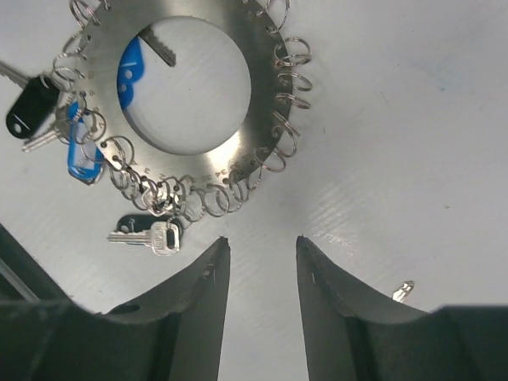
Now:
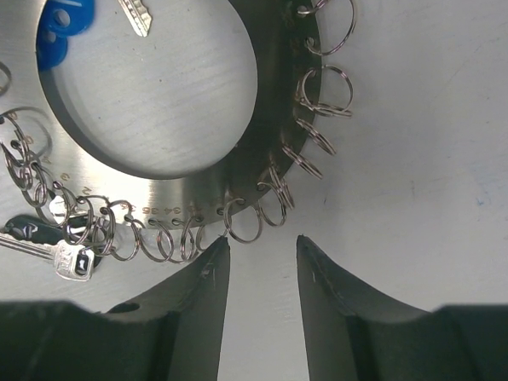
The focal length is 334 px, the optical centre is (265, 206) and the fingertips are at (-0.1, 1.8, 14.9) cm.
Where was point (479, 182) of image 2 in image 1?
[432, 74]
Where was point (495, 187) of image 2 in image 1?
[447, 73]
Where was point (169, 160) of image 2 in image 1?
[208, 137]
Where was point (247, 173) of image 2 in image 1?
[261, 127]
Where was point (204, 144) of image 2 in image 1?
[227, 118]
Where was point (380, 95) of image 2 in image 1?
[328, 43]
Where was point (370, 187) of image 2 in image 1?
[351, 107]
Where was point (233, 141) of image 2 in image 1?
[244, 109]
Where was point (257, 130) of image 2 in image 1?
[258, 96]
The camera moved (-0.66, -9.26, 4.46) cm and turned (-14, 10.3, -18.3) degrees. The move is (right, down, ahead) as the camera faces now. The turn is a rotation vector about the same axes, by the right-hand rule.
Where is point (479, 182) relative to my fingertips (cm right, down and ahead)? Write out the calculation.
Same point in image 1: (432, 74)
Lens distortion: small
With the camera's turn undone = (432, 74) rotated by (14, -10.3, 18.3) degrees = (423, 41)
Parallax in y = 41 - 182 = -141 px
Pixels from centre = 41 - 206 = -165 px
Depth = (focal length · move down - pixels from centre · move ahead) / parallax = (334 · (-9.26) - (-165) · 4.46) / (-141) = (-3092.84 - (-735.9)) / (-141) = -2356.94 / (-141) = 16.7 cm
Right of the camera ≈ 10.9 cm
Down from the camera ≈ -1.2 cm
Offset = (right, down, depth) - fingertips = (10.9, -1.2, 16.7) - (-0.1, 1.8, 14.9) = (11.0, -3.0, 1.8) cm
If I closed now, would that point be between the fingertips? no
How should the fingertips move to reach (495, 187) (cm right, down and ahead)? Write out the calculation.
Same point in image 1: (447, 73)
Lens distortion: small
With the camera's turn undone = (447, 73) rotated by (14, -10.3, 18.3) degrees = (436, 45)
Parallax in y = 45 - 187 = -142 px
Pixels from centre = 45 - 206 = -161 px
Depth = (focal length · move down - pixels from centre · move ahead) / parallax = (334 · (-9.26) - (-161) · 4.46) / (-142) = (-3092.84 - (-718.06)) / (-142) = -2374.78 / (-142) = 16.7 cm
Right of the camera ≈ 11.7 cm
Down from the camera ≈ -0.9 cm
Offset = (right, down, depth) - fingertips = (11.7, -0.9, 16.7) - (-0.1, 1.8, 14.9) = (11.8, -2.7, 1.8) cm
If I closed now, would that point be between the fingertips? no
